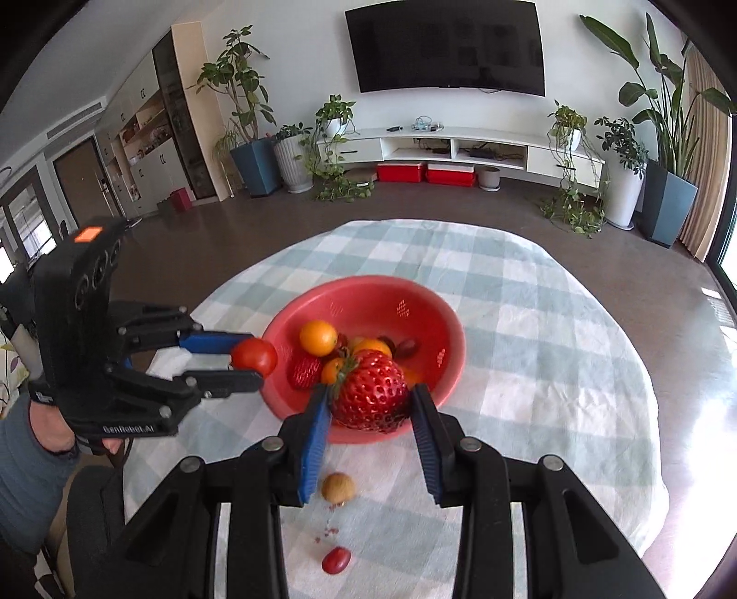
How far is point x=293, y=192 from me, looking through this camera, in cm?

~222cm.

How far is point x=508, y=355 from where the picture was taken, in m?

~0.28m.

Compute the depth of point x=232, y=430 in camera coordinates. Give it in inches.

~10in.

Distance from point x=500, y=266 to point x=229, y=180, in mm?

~3126mm.

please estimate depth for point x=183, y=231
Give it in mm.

~2249mm.

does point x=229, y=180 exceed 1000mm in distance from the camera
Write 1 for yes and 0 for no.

1

